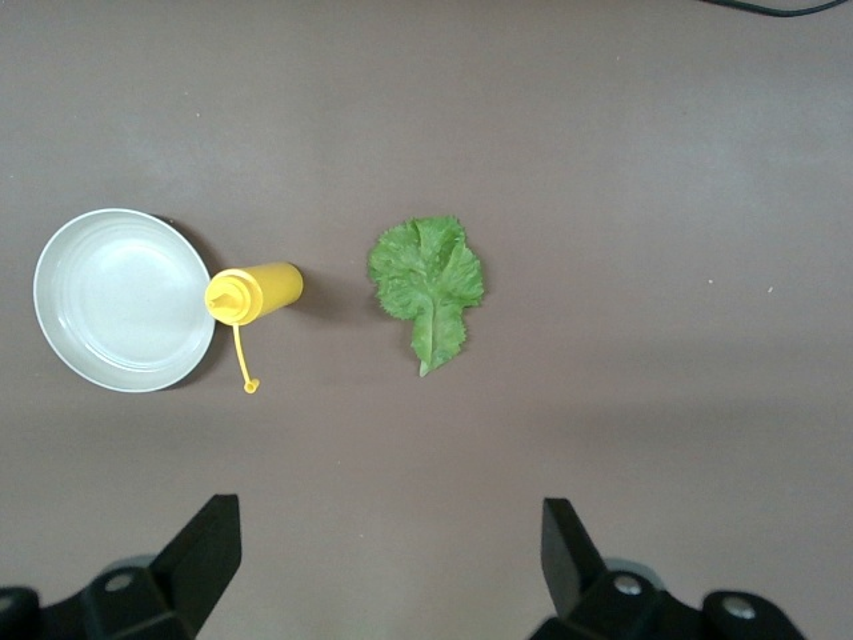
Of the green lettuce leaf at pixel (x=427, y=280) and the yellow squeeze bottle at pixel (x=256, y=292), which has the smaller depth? The yellow squeeze bottle
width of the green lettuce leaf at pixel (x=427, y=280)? About 11.1 cm
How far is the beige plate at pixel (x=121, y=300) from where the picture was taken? About 56.8 cm
